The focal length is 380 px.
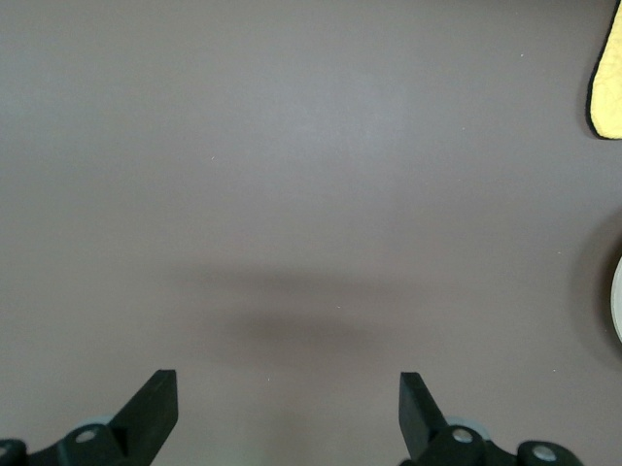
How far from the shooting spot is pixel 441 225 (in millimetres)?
568

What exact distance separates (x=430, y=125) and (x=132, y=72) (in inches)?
17.34

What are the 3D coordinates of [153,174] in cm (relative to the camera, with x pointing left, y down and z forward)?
(24.1, -9.4, 56.2)

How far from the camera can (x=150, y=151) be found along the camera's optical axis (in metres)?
0.558

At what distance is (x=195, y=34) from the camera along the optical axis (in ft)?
1.758

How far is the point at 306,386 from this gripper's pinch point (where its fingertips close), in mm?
475

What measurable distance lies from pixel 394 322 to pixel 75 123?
0.569 meters

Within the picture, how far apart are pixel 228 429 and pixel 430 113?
591 mm

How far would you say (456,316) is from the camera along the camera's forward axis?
587 millimetres

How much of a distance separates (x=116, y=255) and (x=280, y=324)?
0.276 m

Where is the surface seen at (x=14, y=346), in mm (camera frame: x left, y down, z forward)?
(484, 176, 602)

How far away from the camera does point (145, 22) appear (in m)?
0.535

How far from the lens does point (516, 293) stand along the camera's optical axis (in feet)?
1.907

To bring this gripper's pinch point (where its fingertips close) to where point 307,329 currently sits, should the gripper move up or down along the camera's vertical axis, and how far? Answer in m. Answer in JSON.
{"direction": "down", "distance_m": 0.083}

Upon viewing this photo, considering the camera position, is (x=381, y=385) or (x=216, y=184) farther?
(x=381, y=385)

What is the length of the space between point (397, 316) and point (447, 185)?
0.213m

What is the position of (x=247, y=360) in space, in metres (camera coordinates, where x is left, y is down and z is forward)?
(0.106, 0.197, 0.599)

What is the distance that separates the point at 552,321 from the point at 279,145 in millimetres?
504

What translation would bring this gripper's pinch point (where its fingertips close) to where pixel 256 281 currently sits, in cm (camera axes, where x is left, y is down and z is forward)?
(7.9, 0.5, 41.5)

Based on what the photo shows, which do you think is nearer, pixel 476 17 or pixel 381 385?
pixel 476 17

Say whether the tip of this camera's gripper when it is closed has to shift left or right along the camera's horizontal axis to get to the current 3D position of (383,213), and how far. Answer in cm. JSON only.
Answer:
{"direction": "right", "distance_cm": 11.4}

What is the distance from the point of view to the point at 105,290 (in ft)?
1.929

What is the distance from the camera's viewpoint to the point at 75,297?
59.0 centimetres

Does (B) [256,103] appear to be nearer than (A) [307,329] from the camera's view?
Yes

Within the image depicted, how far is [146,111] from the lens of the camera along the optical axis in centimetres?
55.1
